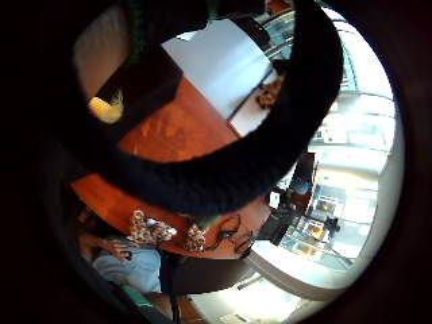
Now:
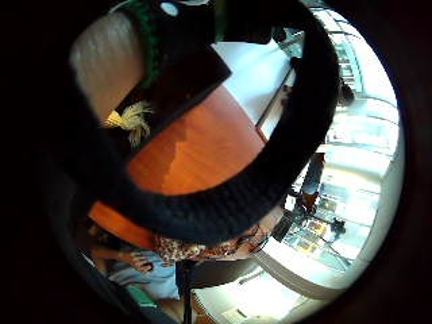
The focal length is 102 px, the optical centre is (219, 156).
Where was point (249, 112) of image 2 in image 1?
[220, 109]
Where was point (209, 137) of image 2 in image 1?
[182, 129]
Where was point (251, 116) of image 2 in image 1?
[222, 113]
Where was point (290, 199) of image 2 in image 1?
[274, 195]
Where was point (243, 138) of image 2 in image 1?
[215, 131]
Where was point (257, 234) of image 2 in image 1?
[239, 230]
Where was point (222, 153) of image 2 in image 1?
[193, 143]
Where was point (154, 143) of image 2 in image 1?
[137, 133]
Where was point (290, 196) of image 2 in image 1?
[275, 192]
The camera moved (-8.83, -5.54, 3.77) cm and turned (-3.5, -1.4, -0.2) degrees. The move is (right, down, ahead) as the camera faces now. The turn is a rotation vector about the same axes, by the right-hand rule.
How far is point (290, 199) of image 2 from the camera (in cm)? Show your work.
Match in image 1: (274, 195)
Lens distortion: too large to triangulate
Depth ~ 53.2 cm
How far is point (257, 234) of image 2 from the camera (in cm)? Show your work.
Match in image 1: (239, 230)
Lens distortion: too large to triangulate
Depth ~ 52.0 cm
